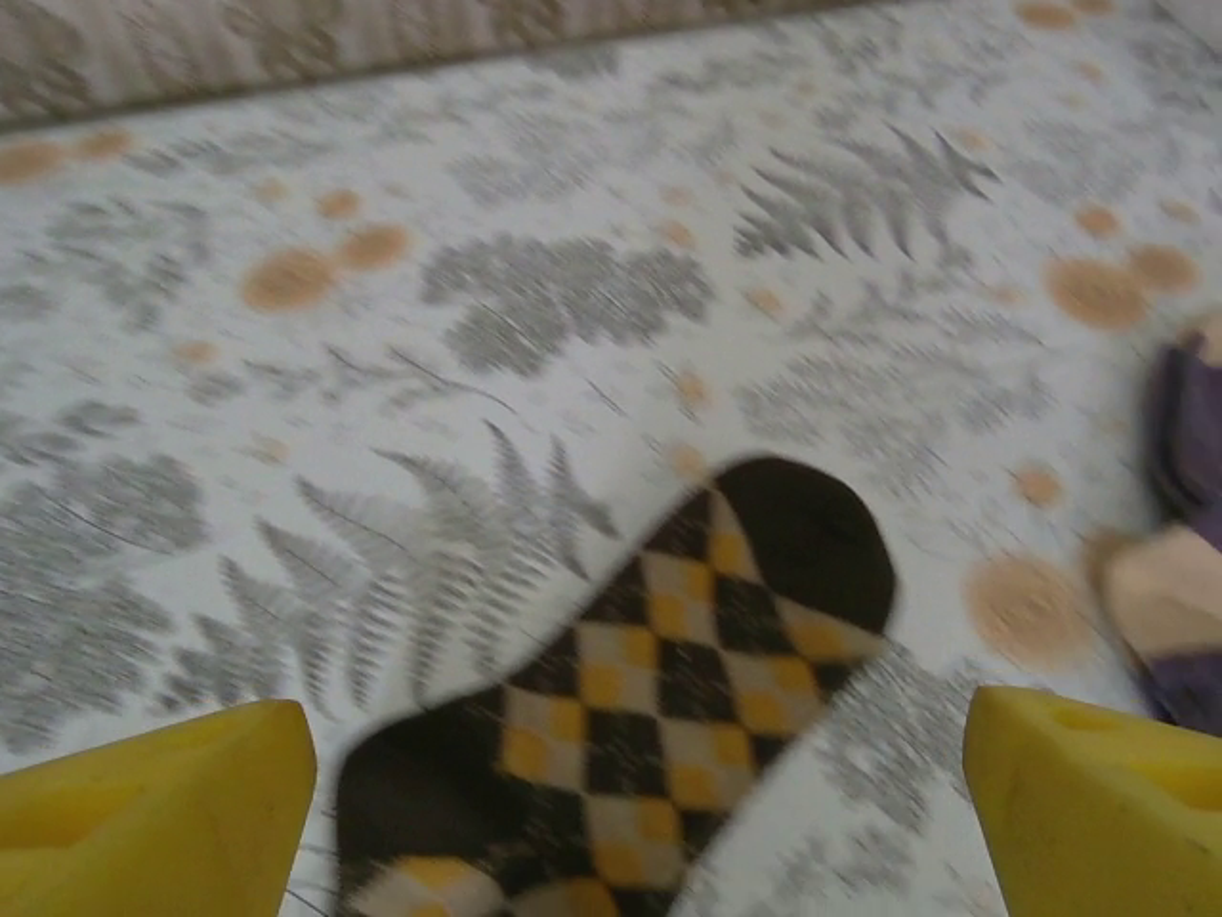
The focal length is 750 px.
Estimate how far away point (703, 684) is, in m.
0.224
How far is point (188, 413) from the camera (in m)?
0.291
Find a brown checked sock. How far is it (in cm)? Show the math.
Pixel: (566, 791)
Opposite edges: (554, 644), (705, 846)
Size in the image = √((705 - 554)² + (846 - 644)²) = 252 px
True size ≈ 7.0 cm
Depth = focal length × true size / size in the image = 750 × 7.0 / 252 = 20.8 cm
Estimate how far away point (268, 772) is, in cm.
8.9
